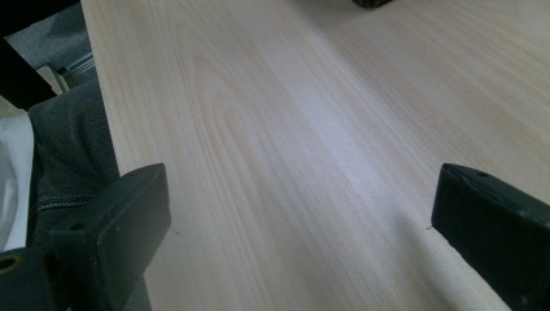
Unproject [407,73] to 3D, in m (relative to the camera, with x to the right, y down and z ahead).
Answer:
(0.071, -0.044, 0.150)

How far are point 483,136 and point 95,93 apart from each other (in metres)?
0.332

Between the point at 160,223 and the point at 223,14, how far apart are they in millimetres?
167

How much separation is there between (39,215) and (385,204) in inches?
10.53

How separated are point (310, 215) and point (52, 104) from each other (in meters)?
0.310

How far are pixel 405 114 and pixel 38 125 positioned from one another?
0.330m

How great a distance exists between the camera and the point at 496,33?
14.8 cm

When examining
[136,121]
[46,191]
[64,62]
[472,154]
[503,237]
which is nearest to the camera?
[503,237]

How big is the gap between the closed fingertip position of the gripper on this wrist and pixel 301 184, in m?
0.026

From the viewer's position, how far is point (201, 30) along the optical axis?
0.200m

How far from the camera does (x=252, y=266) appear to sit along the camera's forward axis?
4.98 inches

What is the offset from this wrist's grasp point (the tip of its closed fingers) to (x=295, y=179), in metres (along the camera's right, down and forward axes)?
(0.001, 0.005, 0.027)

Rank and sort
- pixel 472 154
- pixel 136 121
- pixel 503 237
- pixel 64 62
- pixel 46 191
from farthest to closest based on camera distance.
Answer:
pixel 64 62
pixel 46 191
pixel 136 121
pixel 472 154
pixel 503 237

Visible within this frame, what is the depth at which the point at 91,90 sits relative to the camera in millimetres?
297

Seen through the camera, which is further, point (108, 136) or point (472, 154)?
point (108, 136)

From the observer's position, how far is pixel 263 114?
159mm

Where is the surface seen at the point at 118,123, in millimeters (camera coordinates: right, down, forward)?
(-99, -20, 179)

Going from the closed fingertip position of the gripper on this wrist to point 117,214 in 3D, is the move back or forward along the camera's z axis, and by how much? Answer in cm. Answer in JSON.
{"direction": "back", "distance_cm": 4.6}

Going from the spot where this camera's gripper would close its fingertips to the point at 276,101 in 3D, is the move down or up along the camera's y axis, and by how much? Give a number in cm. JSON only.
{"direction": "up", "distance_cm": 3.7}

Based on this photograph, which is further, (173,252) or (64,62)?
(64,62)

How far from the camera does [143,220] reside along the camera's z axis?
77 mm

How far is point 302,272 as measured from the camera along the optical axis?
121 millimetres

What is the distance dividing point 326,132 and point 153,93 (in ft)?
0.380

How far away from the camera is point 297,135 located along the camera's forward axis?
149mm

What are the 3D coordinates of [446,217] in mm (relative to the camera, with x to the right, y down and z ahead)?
(53, 19, 86)

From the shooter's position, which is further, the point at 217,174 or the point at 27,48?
the point at 27,48

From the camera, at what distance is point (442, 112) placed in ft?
0.449
